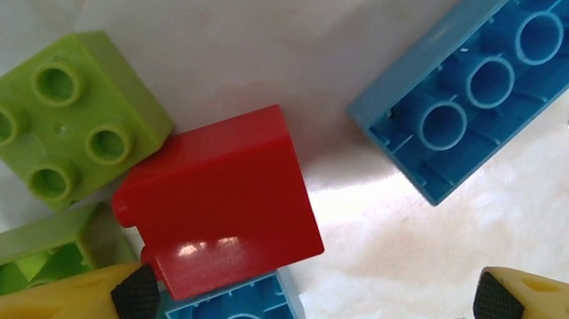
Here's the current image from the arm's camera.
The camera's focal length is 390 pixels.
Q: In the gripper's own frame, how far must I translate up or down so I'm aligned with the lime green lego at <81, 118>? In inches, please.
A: The gripper should go 1.5 in up.
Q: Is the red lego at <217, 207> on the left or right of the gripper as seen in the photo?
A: Hmm, left.
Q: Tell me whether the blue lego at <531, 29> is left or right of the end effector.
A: Looks like right.
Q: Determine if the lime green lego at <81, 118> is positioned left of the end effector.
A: Yes.
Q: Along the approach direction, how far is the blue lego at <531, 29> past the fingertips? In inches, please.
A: Estimated 1.4 in.
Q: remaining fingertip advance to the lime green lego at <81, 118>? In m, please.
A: 0.012 m more.
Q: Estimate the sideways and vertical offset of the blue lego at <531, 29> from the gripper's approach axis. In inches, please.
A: It's 2.2 in right and 2.1 in up.
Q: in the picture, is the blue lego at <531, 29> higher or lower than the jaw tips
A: In the picture, the blue lego at <531, 29> appears higher than the jaw tips.
